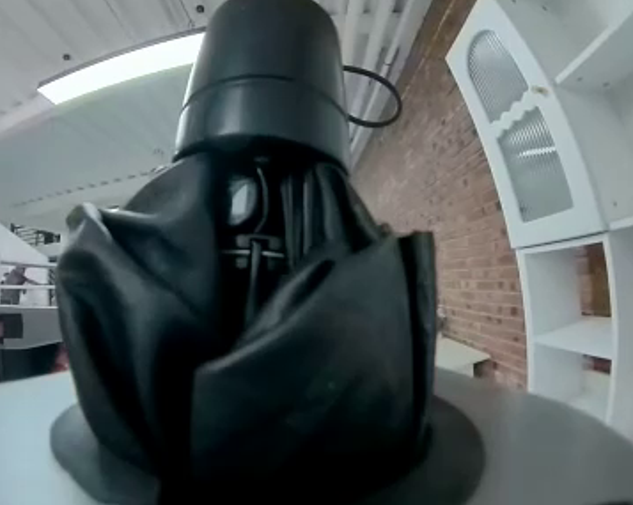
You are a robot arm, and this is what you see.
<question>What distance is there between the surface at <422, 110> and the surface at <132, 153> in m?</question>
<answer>3.10</answer>
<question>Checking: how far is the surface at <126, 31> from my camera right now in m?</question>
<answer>1.08</answer>
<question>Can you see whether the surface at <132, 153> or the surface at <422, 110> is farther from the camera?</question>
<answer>surface at <132, 153></answer>
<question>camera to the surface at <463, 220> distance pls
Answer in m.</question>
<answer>1.38</answer>
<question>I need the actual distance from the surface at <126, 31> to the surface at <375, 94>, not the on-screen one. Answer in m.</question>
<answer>1.82</answer>
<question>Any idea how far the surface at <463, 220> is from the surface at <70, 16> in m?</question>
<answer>2.61</answer>
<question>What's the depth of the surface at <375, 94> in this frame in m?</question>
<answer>1.81</answer>
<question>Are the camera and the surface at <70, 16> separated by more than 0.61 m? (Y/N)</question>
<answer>Y</answer>
